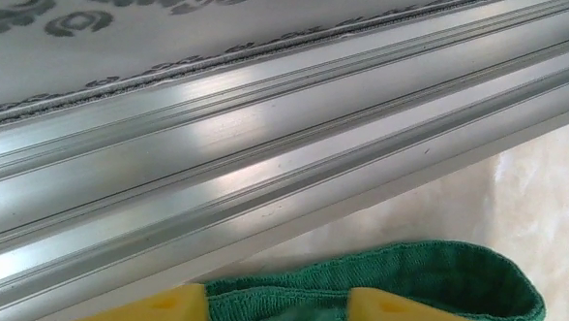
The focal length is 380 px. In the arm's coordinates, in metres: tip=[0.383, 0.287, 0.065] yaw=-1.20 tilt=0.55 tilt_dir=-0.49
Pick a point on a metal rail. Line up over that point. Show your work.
Metal rail: at (263, 172)
Going straight down, the gripper lands at: (216, 241)
Error right in the picture: about 0.021 m
Error up in the picture: about 0.025 m
Picture right, in the arm's axes = (cos(yaw), sin(yaw)) = (cos(-1.20), sin(-1.20)) = (0.362, -0.932)
Picture up, in the arm's axes = (-sin(yaw), cos(yaw)) = (0.932, 0.362)
Move = error right * picture right + error up * picture up = 0.021 * (0.362, -0.932) + 0.025 * (0.932, 0.362) = (0.031, -0.011) m
Goal = tip + move = (0.383, 0.287) + (0.031, -0.011) = (0.414, 0.276) m
Length of the move = sqrt(0.031^2 + (-0.011)^2) = 0.033 m
Already lined up (within 0.02 m)? 0.033 >= 0.02, so no
